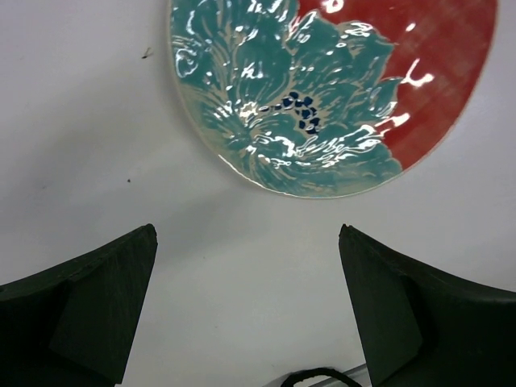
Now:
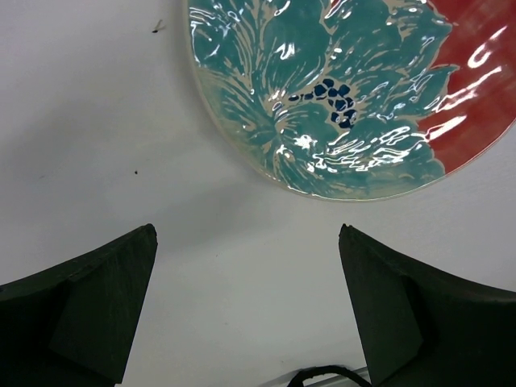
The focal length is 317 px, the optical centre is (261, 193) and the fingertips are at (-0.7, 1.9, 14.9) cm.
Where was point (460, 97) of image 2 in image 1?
[408, 104]
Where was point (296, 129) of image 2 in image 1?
[268, 136]
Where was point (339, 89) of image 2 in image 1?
[303, 100]
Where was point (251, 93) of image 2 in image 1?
[228, 105]
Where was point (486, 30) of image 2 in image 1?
[422, 48]
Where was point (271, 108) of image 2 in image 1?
[245, 118]
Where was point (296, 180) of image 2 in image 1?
[271, 180]
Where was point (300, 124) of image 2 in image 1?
[272, 131]
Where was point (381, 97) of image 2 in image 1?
[341, 107]
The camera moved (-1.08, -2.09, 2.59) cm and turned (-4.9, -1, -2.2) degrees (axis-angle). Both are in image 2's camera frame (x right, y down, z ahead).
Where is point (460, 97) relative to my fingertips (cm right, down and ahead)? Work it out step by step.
Match in image 1: (408, 104)
Lens distortion: small
With the camera's turn undone = (408, 104) rotated by (4.9, 1, 2.2) degrees = (423, 79)
Parallax in x = 423 - 460 = -37 px
Pixels from centre = 423 - 261 = 162 px
Depth = (focal length * move right - pixels from centre * move ahead) / parallax = (317 * (-1.08) - 162 * 2.59) / (-37) = (-342.36 - 419.58) / (-37) = -761.94 / (-37) = 20.6 cm
Right of the camera ~ 13.1 cm
Down from the camera ~ -6.3 cm
From the fingertips = (right, down, depth) - fingertips = (13.1, -6.3, 20.6) - (-0.7, 1.9, 14.9) = (13.8, -8.2, 5.7) cm
Would the fingertips close on that exact spot? no
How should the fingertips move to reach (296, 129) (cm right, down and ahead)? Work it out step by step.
Match in image 1: (268, 136)
Lens distortion: small
With the camera's turn undone = (268, 136) rotated by (4.9, 1, 2.2) degrees = (276, 108)
Parallax in y = 108 - 129 = -21 px
Pixels from centre = 108 - 193 = -85 px
Depth = (focal length * move down - pixels from centre * move ahead) / parallax = (317 * (-2.09) - (-85) * 2.59) / (-21) = (-662.53 - (-220.15)) / (-21) = -442.38 / (-21) = 21.1 cm
Right of the camera = (x - centre x) * depth / focal length = (296 - 261) * 21.1 / 317 = 2.3 cm
Down from the camera = (y - centre y) * depth / focal length = (129 - 193) * 21.1 / 317 = -4.3 cm
From the fingertips = (right, down, depth) - fingertips = (2.3, -4.3, 21.1) - (-0.7, 1.9, 14.9) = (3.0, -6.2, 6.2) cm
Would the fingertips close on that exact spot? no
